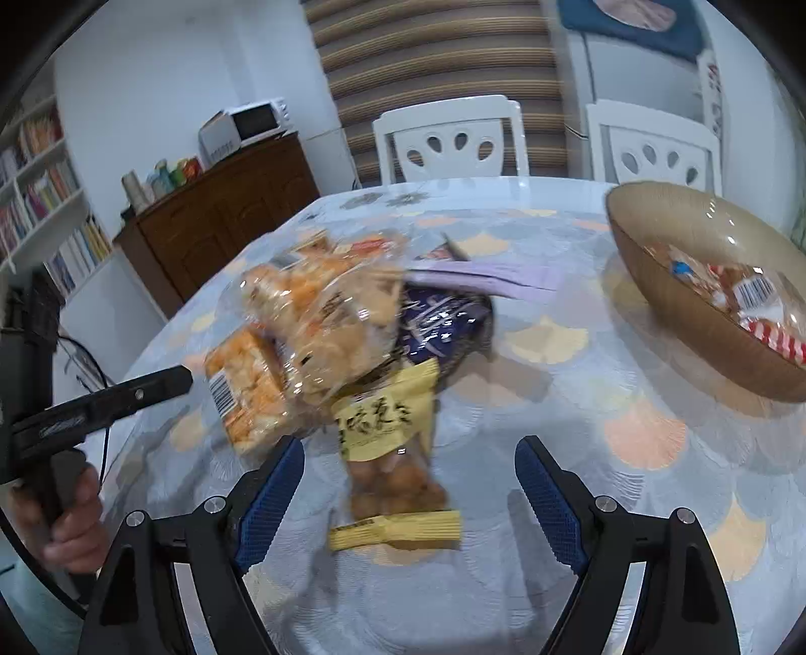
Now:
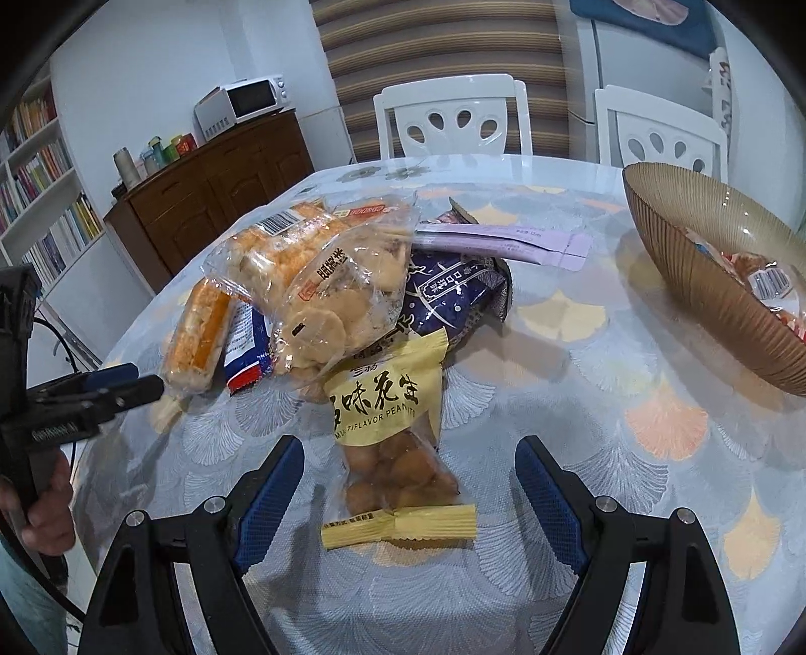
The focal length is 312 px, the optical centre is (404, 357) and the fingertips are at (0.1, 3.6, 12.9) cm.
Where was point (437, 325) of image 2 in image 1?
[428, 354]
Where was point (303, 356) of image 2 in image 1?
[311, 383]
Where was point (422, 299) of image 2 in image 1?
[414, 332]
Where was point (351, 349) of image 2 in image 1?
[352, 376]
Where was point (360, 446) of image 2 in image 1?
[361, 461]
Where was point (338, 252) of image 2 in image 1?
[338, 293]
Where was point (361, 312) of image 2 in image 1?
[360, 344]
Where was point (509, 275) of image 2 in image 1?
[492, 308]
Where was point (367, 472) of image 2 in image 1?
[367, 483]
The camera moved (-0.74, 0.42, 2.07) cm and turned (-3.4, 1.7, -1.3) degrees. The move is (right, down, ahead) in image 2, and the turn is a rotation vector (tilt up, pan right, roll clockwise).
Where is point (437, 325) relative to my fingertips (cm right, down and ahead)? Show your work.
Same point in image 1: (428, 354)
Lens distortion: small
Corrected for the turn = (428, 354) rotated by (3.4, -1.7, 1.3) degrees = (419, 336)
Shift in x = 419 − 437 = -18 px
Pixels from centre = 419 − 404 = 15 px
Depth = (focal length × move right − pixels from centre × move ahead) ÷ shift = (312 × (-0.74) − 15 × 2.07) ÷ (-18) = (-230.88 − 31.05) ÷ (-18) = -261.93 ÷ (-18) = 14.6 cm
Right of the camera = (x − centre x) × depth ÷ focal length = (437 − 404) × 14.6 ÷ 312 = 1.5 cm
Down from the camera = (y − centre y) × depth ÷ focal length = (325 − 357) × 14.6 ÷ 312 = -1.5 cm
Offset = (right, down, depth) − fingertips = (1.5, -1.5, 14.6) − (0.1, 3.6, 12.9) = (1.4, -5.1, 1.7) cm
If I closed now, would that point be between the fingertips? no
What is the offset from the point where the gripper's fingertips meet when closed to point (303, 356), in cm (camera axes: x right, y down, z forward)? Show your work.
Same point in image 1: (311, 383)
Lens distortion: small
Corrected for the turn = (311, 383) rotated by (3.4, -1.7, 1.3) degrees = (301, 362)
Shift in y = 362 − 356 = 6 px, too small to triangulate
Estimated depth ≈ 12.8 cm
Right of the camera ≈ -4.3 cm
Down from the camera ≈ -0.1 cm
Offset = (right, down, depth) − fingertips = (-4.3, -0.1, 12.8) − (0.1, 3.6, 12.9) = (-4.4, -3.7, -0.1) cm
If I closed now, would that point be between the fingertips? no
